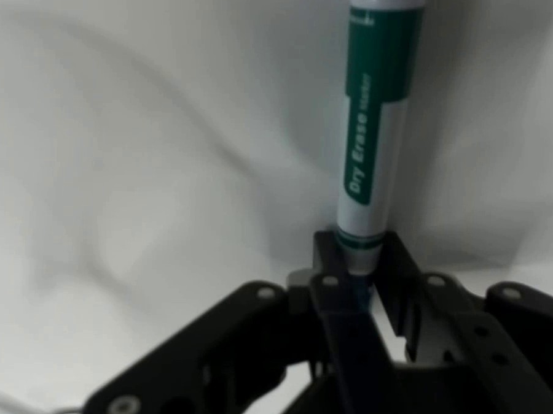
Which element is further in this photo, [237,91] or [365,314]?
[237,91]

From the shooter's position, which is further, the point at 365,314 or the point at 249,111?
the point at 249,111

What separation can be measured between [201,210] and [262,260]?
0.031 meters

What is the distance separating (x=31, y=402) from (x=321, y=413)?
0.748 feet

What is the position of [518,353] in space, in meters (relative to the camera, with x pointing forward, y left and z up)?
(0.091, -0.049, -0.030)

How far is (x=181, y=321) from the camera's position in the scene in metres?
0.199

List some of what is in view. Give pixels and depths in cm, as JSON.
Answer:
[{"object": "green marker", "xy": [376, 112], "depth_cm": 11.6}]

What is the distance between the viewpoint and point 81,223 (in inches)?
6.89

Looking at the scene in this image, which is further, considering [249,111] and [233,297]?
[249,111]

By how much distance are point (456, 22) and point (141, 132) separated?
0.102 metres

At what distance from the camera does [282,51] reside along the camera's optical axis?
13.3cm

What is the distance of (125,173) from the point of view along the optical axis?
161mm

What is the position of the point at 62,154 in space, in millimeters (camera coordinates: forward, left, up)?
(159, 76, 18)

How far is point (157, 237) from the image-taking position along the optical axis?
175 millimetres

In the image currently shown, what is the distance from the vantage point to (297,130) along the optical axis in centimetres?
14.6

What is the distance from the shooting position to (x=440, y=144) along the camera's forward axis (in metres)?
0.144

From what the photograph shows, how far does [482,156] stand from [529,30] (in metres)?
0.038

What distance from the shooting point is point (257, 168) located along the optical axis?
0.154m
